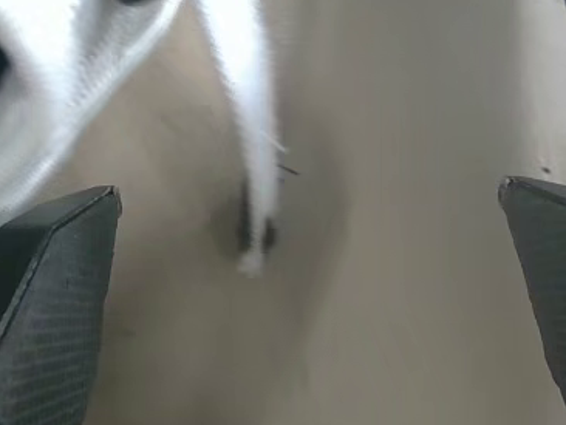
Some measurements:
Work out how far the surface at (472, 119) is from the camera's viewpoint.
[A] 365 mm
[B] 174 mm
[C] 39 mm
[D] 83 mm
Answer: B
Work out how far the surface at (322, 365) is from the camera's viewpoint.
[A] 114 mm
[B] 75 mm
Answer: A
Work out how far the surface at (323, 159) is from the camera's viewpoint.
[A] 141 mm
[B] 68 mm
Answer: A
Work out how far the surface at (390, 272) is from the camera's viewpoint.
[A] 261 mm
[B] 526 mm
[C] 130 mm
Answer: C
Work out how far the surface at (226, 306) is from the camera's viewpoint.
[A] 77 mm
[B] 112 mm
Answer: B
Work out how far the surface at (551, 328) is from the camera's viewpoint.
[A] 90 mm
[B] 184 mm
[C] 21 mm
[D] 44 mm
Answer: A
